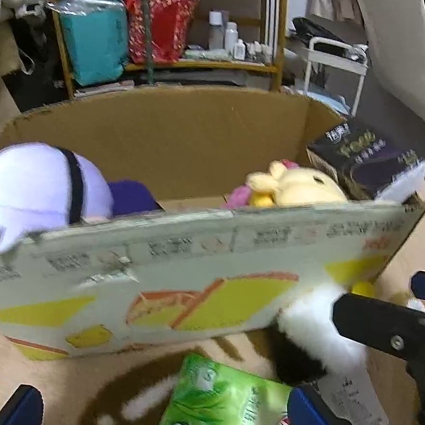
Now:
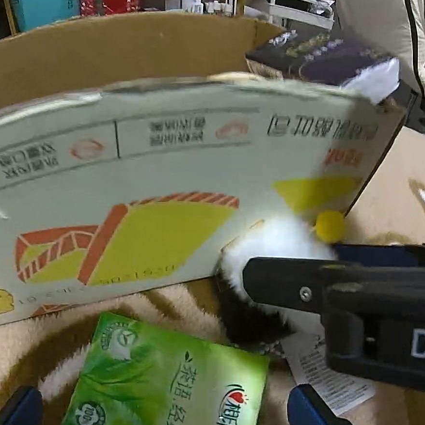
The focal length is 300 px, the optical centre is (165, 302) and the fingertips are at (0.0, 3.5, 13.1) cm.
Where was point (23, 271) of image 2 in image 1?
[130, 317]
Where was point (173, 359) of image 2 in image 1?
[243, 391]
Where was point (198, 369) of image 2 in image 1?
[261, 399]
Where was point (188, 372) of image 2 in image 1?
[254, 401]
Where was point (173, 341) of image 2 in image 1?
[242, 378]
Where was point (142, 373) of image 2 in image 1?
[221, 401]
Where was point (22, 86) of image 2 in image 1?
[105, 141]
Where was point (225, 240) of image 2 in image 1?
[283, 302]
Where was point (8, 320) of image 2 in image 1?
[98, 352]
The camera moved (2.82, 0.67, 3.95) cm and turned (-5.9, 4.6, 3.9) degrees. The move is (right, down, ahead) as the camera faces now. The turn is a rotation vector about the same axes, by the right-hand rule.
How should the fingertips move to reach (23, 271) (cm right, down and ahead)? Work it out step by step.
In image 1: (130, 317)
Lens distortion: too large to triangulate
Depth by eye ≈ 11.2 cm
Right of the camera ≈ -5.8 cm
Down from the camera ≈ -1.3 cm
Offset = (right, down, depth) - fingertips = (-5.8, -1.3, 11.2) - (0.0, 3.5, 13.1) = (-5.8, -4.8, -1.9) cm
Between the fingers? no
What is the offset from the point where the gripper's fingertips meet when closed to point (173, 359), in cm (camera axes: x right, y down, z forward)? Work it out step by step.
In image 1: (243, 391)
Lens distortion: too large to triangulate
Depth by eye ≈ 11.6 cm
Right of the camera = (x - centre x) · depth / focal length = (173 - 165) · 11.6 / 300 = 0.3 cm
Down from the camera = (y - centre y) · depth / focal length = (359 - 302) · 11.6 / 300 = 2.2 cm
Offset = (right, down, depth) - fingertips = (0.3, 2.2, 11.6) - (0.0, 3.5, 13.1) = (0.3, -1.3, -1.5) cm
Between the fingers? maybe
